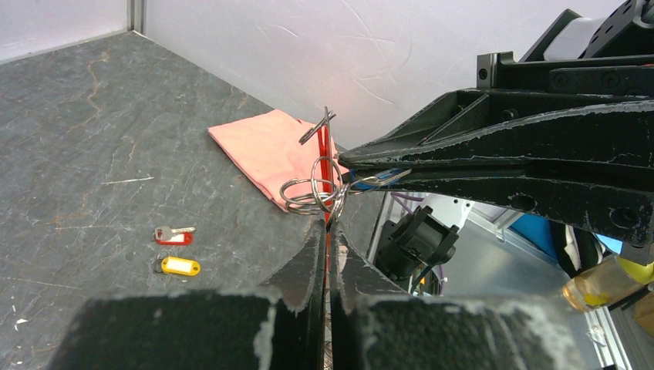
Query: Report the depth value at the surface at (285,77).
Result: The surface at (285,77) sits about 78.0 centimeters away.
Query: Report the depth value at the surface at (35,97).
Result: The surface at (35,97) sits about 53.8 centimeters away.
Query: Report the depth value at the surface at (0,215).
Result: The surface at (0,215) sits about 40.2 centimeters away.
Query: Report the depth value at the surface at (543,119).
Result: The surface at (543,119) sits about 12.3 centimeters away.
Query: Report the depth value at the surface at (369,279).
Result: The surface at (369,279) sits about 8.3 centimeters away.
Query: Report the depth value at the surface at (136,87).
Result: The surface at (136,87) sits about 65.0 centimeters away.
